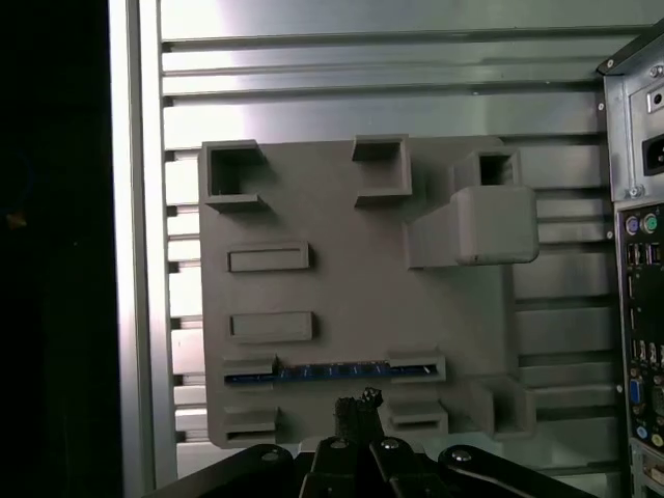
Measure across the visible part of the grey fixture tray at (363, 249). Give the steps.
True size ≈ 21.5 cm
Edges: (203, 295), (510, 285)
Apparent size = √((510 - 203)² + (295 - 285)²) = 307 px
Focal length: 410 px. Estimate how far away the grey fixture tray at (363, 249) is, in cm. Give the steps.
Depth = focal length · true size / apparent size = 410 · 21.5 / 307 = 28.7 cm
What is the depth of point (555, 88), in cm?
30.0
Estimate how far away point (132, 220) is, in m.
0.290
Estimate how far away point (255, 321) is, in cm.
27.4
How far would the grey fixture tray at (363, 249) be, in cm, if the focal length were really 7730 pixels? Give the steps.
Depth = focal length · true size / apparent size = 7730 · 21.5 / 307 = 541.4 cm
